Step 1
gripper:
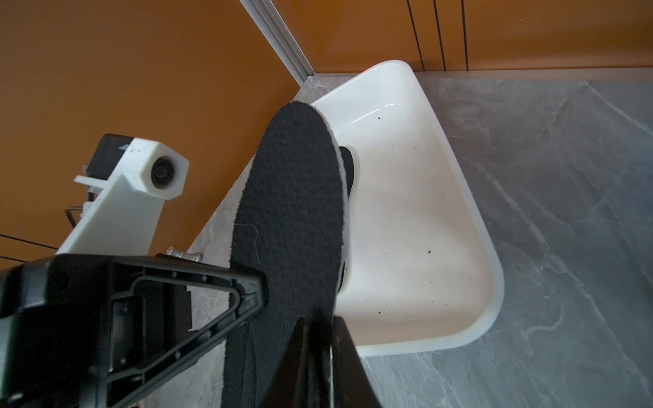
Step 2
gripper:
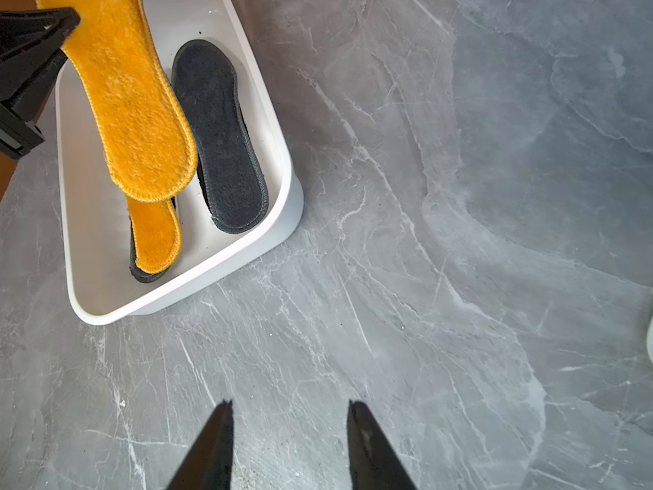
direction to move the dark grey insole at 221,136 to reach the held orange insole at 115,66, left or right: left
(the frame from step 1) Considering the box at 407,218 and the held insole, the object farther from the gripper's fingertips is the box.
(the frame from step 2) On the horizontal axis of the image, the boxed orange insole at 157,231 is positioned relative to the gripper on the left.
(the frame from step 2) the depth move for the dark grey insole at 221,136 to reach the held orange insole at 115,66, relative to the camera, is closer
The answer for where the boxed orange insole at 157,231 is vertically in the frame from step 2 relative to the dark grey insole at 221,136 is down.
